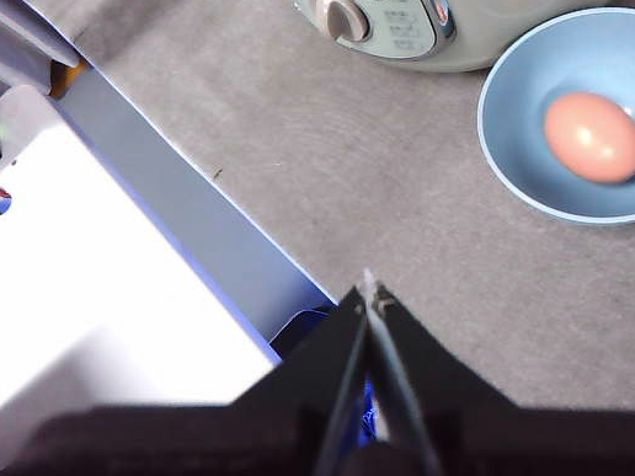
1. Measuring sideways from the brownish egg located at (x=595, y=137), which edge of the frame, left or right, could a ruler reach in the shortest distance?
Right
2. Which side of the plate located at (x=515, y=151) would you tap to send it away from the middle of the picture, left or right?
Left
